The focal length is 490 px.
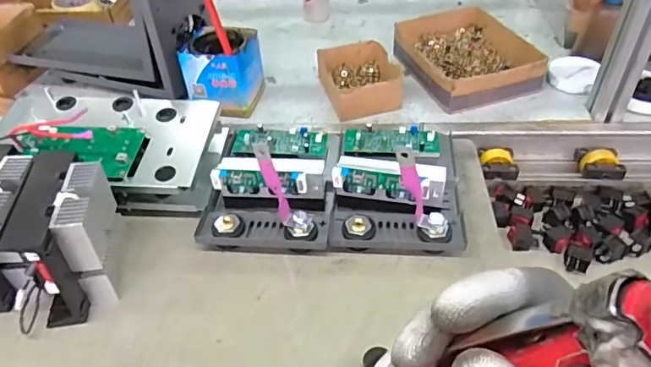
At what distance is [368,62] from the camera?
80.9cm

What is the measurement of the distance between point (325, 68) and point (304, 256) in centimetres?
35.1

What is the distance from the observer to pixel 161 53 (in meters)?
0.72

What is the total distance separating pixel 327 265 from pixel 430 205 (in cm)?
13.4

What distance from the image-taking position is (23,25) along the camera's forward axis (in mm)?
832

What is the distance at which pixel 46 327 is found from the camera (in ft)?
1.63

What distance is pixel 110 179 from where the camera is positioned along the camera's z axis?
55.1 cm

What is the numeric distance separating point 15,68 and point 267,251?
0.59m

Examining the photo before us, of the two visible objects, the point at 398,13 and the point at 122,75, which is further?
the point at 398,13

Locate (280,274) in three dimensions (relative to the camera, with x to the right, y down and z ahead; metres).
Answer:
(-0.050, 0.101, 0.543)

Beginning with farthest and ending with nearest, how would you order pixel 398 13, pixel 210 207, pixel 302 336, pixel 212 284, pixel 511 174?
pixel 398 13, pixel 511 174, pixel 210 207, pixel 212 284, pixel 302 336

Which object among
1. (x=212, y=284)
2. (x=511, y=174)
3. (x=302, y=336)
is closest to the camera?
(x=302, y=336)

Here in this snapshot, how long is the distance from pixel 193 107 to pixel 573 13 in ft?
2.17

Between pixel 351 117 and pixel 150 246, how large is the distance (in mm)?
334

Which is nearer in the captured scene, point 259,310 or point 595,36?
point 259,310

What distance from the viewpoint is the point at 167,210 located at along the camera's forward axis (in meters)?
0.61

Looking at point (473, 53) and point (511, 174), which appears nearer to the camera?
point (511, 174)

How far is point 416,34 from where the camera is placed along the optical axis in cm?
86.7

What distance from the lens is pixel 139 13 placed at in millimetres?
689

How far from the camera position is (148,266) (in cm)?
55.9

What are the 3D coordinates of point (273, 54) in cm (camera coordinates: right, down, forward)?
(-9.6, -23.7, 90.1)

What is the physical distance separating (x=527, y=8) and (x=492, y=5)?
70mm

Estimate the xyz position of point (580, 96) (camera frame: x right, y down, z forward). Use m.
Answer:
(0.386, -0.131, 0.743)
